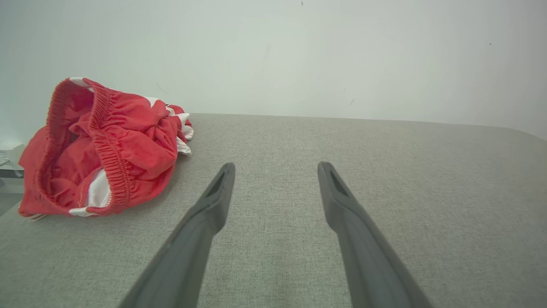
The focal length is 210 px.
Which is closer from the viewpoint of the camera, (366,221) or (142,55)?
(366,221)

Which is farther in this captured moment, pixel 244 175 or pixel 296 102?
pixel 296 102

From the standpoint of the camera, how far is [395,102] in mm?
649

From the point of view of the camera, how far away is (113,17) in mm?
518

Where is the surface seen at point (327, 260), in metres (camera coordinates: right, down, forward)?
(0.051, 0.093, 0.193)

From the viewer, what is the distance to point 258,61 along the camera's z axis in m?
0.583

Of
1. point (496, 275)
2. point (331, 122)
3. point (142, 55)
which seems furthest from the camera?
point (142, 55)

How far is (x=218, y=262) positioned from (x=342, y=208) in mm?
154

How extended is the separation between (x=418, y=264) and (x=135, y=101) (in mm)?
358

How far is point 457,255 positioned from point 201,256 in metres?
0.257

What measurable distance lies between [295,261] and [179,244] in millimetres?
153

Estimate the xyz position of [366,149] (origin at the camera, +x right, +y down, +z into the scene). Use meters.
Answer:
(0.154, -0.021, 0.340)

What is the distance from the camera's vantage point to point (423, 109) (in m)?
0.662

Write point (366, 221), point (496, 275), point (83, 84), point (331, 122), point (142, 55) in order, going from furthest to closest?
point (142, 55) → point (331, 122) → point (83, 84) → point (496, 275) → point (366, 221)

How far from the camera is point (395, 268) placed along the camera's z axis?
5.7cm

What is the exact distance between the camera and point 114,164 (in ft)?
0.622

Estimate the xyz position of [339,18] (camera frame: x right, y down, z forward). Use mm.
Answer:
(174, -379, 531)

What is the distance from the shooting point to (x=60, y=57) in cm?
56.0

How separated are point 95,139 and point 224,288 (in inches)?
7.16

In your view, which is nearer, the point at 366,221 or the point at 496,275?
the point at 366,221

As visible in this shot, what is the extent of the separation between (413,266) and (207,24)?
0.654m

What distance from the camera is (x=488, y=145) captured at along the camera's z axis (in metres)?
0.387

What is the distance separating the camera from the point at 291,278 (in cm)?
18.1
